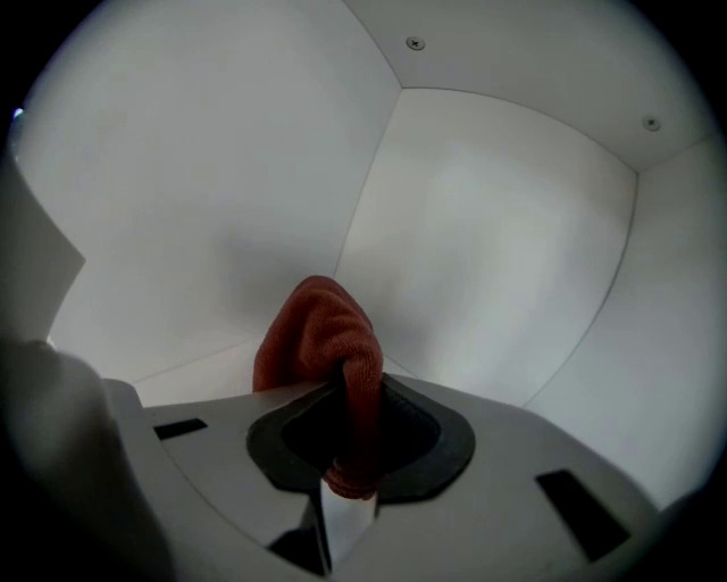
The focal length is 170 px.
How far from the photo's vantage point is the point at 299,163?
9.9 centimetres

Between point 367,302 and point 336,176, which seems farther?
point 367,302

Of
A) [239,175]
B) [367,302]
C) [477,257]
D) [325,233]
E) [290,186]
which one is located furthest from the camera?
[367,302]

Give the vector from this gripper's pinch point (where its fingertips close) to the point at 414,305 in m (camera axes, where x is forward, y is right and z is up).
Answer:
(0.053, 0.054, 0.037)

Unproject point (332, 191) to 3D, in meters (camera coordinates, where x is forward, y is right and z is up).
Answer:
(0.135, -0.028, 0.083)

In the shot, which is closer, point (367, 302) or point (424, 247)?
point (424, 247)

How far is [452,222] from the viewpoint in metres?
0.130

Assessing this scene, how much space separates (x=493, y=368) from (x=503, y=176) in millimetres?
168

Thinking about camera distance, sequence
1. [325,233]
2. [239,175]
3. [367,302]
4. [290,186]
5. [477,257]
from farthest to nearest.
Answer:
[367,302]
[325,233]
[477,257]
[290,186]
[239,175]

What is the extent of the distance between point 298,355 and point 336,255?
0.112m

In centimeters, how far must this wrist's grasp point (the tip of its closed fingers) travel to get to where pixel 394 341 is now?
7.9

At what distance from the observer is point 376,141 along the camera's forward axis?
5.42 inches

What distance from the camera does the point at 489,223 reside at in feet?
0.381

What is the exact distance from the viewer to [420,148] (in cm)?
12.7

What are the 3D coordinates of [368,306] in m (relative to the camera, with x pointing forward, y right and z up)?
(0.183, 0.004, -0.020)

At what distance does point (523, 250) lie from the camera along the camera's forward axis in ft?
0.349

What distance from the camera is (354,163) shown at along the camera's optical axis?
13.5 cm

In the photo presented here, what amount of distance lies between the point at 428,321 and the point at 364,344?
0.082 m

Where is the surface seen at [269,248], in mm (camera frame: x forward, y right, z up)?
(118, -71, 30)

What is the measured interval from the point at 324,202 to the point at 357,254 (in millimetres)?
63

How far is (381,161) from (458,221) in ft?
0.309

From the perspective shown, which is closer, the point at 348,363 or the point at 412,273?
the point at 348,363

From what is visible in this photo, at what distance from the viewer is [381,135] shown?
0.449 ft

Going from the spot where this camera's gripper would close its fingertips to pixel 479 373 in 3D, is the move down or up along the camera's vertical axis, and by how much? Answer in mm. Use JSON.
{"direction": "down", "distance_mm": 29}

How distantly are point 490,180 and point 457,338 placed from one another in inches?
5.50

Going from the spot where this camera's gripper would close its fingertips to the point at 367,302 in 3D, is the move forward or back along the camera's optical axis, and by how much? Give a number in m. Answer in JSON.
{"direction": "forward", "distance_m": 0.077}

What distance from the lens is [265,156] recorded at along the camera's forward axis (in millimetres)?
79
